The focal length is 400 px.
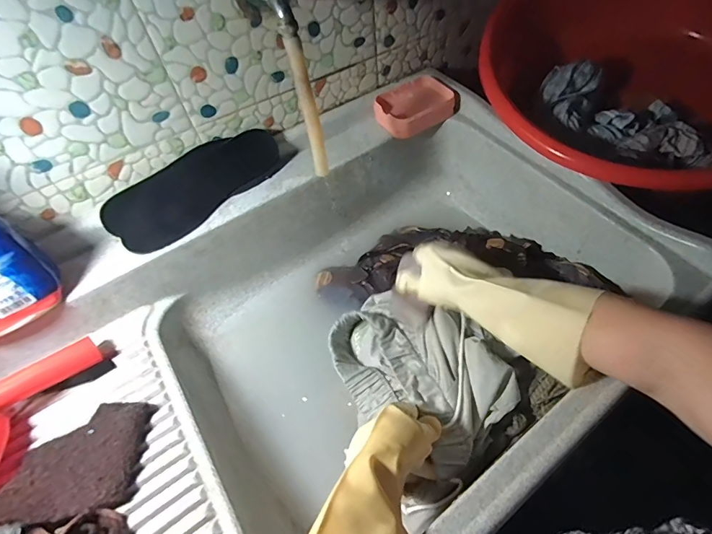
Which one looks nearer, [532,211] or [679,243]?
[679,243]

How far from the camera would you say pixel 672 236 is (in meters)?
0.460

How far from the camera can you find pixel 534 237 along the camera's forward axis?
2.094ft

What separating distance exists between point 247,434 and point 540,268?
0.475 metres

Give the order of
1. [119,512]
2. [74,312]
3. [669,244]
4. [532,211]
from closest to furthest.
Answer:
[119,512] → [669,244] → [74,312] → [532,211]

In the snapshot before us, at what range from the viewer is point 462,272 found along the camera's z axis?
0.482 m

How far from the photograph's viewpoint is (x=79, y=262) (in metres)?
0.564

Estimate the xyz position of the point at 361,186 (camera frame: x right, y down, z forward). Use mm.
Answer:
(14, -134, 678)

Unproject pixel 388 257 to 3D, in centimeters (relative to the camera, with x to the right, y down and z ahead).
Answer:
(6.0, -1.6, 69.6)

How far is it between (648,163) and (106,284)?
2.510 feet

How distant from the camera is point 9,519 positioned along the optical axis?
402 millimetres

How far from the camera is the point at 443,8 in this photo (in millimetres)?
644

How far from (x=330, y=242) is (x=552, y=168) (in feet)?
1.230

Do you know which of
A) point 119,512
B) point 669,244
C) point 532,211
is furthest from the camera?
point 532,211

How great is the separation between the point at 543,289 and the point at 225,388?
454 millimetres

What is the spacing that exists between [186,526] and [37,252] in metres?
0.340

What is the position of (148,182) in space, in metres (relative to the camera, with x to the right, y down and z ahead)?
(-0.271, -0.113, 0.575)

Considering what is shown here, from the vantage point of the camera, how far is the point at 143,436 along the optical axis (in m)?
0.468

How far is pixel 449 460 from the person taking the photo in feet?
1.448

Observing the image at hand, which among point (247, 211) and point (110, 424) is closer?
point (110, 424)

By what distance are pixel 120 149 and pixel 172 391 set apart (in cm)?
30.1

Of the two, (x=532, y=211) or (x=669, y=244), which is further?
(x=532, y=211)

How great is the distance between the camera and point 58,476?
437 millimetres
